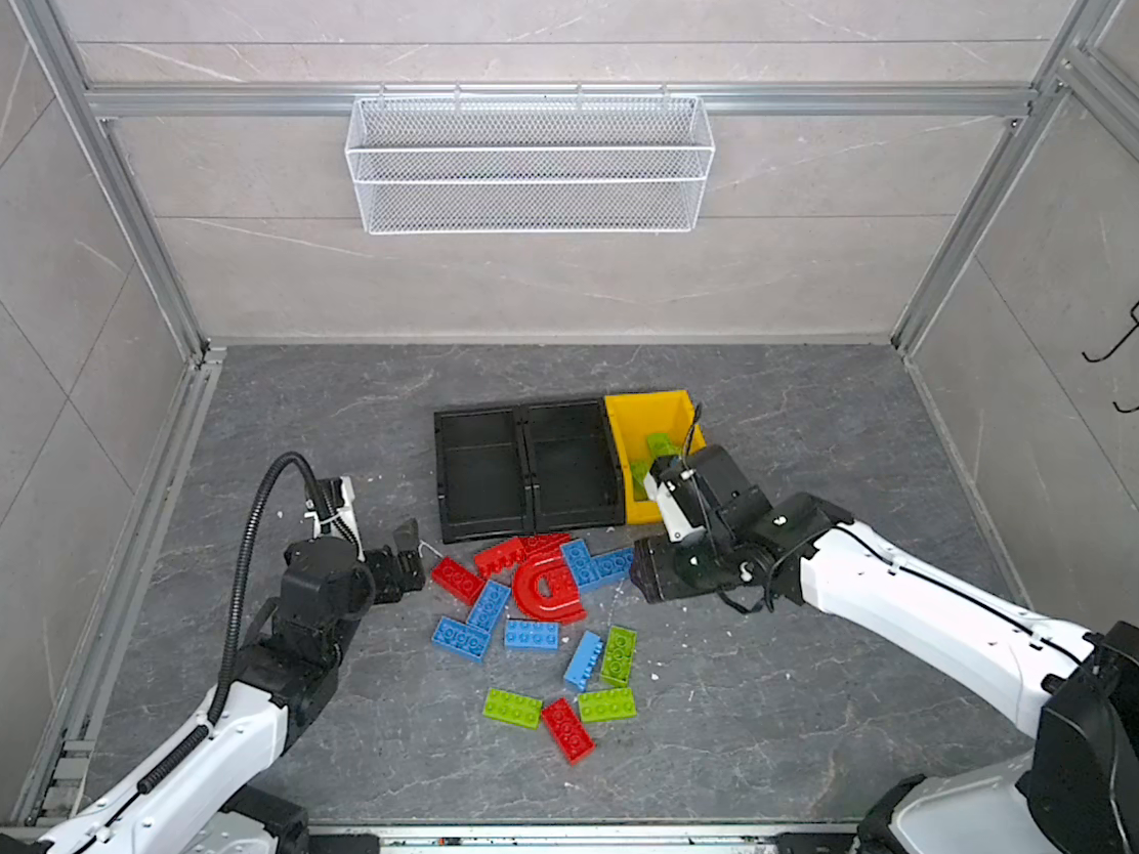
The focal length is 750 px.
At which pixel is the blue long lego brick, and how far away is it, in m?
(488, 608), 0.919 m
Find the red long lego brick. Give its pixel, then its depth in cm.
(506, 557), 95.9 cm
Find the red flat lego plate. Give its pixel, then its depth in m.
(467, 586), 0.935 m
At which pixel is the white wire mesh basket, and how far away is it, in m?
(413, 173), 0.903 m
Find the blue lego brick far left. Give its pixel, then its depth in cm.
(458, 636), 89.8 cm
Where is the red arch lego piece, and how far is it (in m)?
(547, 588), 0.946 m
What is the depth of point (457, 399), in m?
1.158
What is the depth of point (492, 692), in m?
0.862
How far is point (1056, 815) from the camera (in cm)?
45.6
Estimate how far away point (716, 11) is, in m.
0.869
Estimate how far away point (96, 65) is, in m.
0.916
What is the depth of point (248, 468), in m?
1.079
